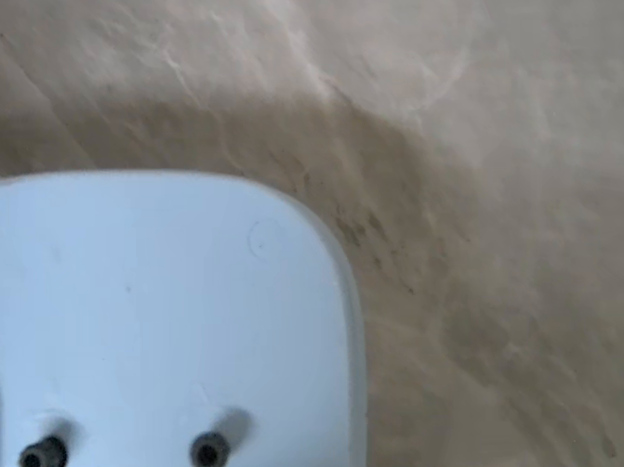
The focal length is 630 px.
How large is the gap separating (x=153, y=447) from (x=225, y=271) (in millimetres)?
32

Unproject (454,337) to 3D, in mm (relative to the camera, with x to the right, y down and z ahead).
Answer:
(31, 23, 146)

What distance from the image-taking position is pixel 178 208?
11.2cm

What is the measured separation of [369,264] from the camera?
14.9 cm

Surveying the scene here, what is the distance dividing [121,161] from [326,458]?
0.09 metres

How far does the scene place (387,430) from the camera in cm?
14.4

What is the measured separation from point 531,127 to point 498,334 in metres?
0.04

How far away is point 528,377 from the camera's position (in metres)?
0.14

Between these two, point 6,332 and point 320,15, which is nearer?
point 6,332

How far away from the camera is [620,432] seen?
0.14 meters

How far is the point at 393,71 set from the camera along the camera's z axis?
0.512ft

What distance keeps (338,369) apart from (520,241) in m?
0.06

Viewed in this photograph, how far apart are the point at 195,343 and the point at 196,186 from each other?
0.03 m

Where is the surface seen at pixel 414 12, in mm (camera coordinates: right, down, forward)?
(23, -49, 158)

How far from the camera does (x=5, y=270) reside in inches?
4.41

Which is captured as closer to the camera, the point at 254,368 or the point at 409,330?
the point at 254,368

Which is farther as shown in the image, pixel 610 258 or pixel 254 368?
pixel 610 258

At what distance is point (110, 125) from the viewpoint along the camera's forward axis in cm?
15.6

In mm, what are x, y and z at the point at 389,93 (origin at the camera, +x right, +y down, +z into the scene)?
(17, -31, 155)

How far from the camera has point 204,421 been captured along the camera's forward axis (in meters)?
0.11

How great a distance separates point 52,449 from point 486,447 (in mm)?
93
